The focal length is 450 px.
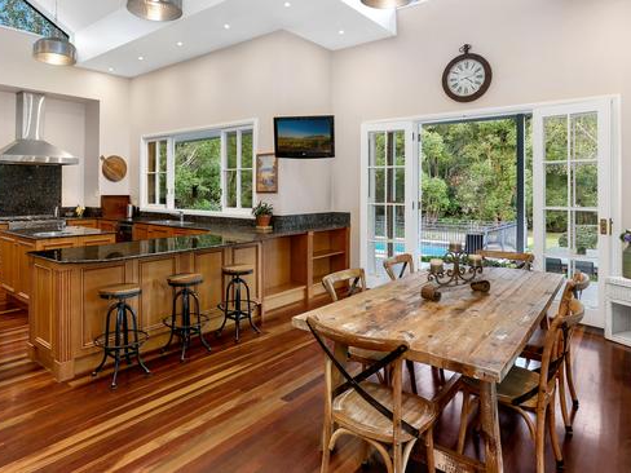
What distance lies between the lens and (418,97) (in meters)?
5.61

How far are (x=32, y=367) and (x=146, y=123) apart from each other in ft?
16.3

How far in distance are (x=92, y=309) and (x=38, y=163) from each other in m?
4.24

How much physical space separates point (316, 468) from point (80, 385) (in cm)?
184

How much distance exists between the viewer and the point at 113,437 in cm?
238

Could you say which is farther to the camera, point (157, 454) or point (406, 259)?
point (406, 259)

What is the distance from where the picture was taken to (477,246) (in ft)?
27.6

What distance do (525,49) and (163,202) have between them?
5.48m

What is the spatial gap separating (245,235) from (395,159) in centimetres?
229

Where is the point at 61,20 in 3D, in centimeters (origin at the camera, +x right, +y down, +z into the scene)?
(-386, -329, 653)

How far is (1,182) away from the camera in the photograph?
6.58m

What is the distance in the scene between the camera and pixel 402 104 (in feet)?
18.8

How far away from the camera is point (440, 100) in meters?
5.45

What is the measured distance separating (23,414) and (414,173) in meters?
4.74

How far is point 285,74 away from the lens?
5.58 metres

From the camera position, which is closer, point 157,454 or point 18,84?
point 157,454

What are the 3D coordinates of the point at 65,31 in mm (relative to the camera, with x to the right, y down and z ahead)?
(-3872, -3172, 6659)

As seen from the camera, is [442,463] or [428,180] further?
[428,180]

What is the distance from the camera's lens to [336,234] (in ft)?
20.7

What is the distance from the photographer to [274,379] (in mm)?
3238

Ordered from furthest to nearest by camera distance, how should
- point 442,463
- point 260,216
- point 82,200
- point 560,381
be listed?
point 82,200, point 260,216, point 560,381, point 442,463

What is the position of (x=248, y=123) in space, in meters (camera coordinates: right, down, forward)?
(-0.88, -1.48, 5.81)

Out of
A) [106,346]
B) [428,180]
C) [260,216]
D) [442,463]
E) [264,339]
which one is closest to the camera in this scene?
[442,463]
